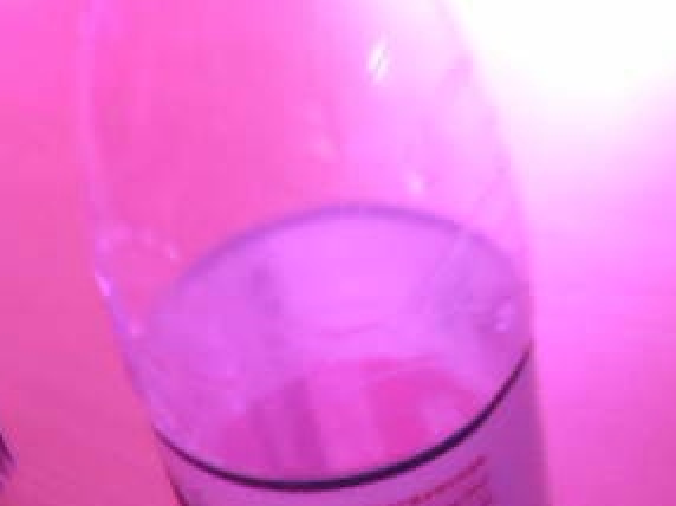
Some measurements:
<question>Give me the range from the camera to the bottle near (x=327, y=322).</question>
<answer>15.0 cm</answer>
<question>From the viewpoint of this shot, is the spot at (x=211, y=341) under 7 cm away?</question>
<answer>no</answer>
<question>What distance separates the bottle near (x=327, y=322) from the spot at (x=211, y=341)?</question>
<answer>1.7 cm</answer>
